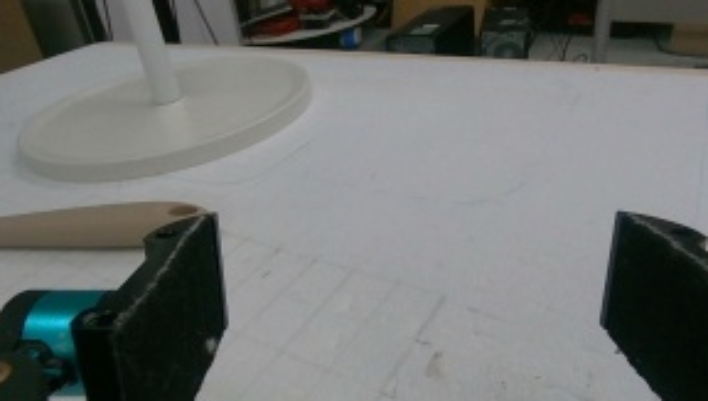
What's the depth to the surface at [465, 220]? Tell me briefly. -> From the viewpoint of this photo, the surface at [465, 220] is 0.234 meters away.
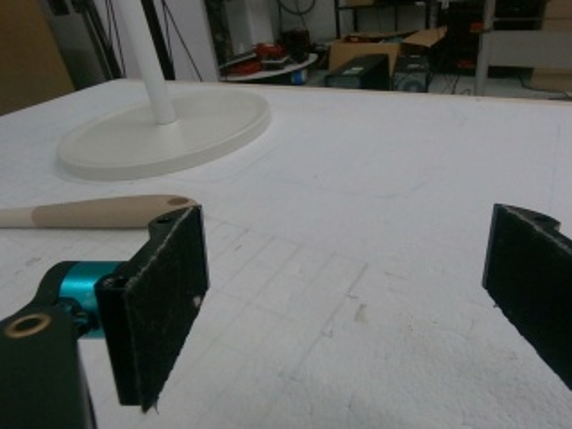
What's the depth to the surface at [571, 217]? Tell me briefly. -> From the viewpoint of this photo, the surface at [571, 217] is 0.201 meters away.
